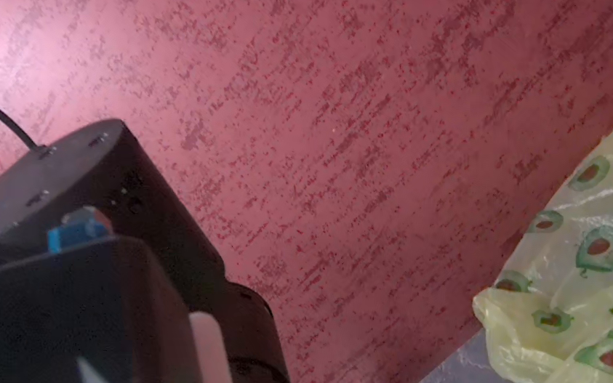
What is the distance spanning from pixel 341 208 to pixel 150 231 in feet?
1.704

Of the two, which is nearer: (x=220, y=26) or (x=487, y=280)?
(x=220, y=26)

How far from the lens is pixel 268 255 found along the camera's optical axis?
2.287 ft

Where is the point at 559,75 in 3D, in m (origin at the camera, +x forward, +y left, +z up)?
(0.599, -0.314, 0.131)

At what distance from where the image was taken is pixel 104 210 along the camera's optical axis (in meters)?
0.153

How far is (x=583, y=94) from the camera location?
603 mm

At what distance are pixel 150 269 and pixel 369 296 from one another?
0.659 m

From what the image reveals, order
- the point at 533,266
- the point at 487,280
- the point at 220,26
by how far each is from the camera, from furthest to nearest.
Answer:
the point at 487,280 → the point at 220,26 → the point at 533,266

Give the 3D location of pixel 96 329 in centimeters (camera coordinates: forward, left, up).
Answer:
(6.4, 2.6, -1.7)

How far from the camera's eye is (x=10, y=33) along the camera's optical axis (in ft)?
2.073

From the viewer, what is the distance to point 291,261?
69.8cm

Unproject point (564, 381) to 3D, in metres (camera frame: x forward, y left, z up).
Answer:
(0.376, -0.221, -0.150)

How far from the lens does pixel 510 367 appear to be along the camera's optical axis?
449 millimetres

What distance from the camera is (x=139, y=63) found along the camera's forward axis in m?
0.631

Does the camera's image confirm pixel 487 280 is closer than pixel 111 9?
No

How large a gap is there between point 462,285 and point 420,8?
13.86 inches

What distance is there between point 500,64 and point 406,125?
13.1cm

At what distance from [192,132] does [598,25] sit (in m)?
0.505

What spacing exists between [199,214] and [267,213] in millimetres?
91

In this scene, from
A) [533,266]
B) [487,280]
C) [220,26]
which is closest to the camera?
[533,266]

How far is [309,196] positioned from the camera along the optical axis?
26.25 inches

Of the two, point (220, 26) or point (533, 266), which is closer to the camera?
point (533, 266)

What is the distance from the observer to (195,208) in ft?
2.238
